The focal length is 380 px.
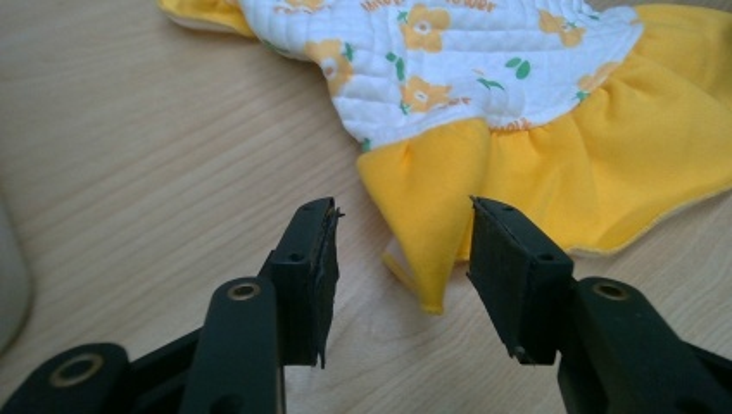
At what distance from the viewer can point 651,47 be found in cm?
19.3

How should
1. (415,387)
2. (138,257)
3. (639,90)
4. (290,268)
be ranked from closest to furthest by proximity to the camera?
(290,268) < (415,387) < (138,257) < (639,90)

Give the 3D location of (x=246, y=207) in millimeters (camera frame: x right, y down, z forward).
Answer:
(-53, 0, 166)

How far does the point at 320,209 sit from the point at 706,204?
0.182 m

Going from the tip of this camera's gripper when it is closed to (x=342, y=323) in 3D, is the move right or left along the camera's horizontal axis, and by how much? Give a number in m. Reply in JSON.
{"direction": "left", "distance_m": 0.018}

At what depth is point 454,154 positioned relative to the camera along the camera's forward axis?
14.5cm

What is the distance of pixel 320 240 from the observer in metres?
0.085

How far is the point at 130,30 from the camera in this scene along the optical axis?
0.748ft

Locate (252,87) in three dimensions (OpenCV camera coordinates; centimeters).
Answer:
(-6.2, -6.6, 20.4)

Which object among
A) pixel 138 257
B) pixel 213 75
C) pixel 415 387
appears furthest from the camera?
pixel 213 75

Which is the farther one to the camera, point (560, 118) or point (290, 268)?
point (560, 118)

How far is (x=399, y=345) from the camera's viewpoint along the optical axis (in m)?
0.138

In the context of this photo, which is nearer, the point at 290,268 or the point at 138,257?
the point at 290,268

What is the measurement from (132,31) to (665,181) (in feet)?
0.991

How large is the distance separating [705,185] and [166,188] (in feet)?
0.803

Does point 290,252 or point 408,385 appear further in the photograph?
point 408,385

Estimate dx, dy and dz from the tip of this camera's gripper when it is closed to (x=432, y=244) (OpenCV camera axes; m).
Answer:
(0.011, 0.004, 0.006)

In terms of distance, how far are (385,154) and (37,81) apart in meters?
0.200

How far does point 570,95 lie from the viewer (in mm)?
186

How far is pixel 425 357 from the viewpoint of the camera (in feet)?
0.444

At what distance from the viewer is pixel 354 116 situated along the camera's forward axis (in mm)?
176

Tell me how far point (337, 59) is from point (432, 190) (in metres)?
0.083

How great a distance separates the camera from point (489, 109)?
177 mm

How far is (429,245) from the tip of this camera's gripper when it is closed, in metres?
0.013

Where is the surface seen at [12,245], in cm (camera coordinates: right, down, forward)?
(-13.9, 1.5, 14.6)

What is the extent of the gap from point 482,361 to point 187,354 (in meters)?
0.106

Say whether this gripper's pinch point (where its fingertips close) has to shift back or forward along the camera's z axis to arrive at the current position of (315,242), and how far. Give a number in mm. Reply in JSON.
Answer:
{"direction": "back", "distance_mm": 32}
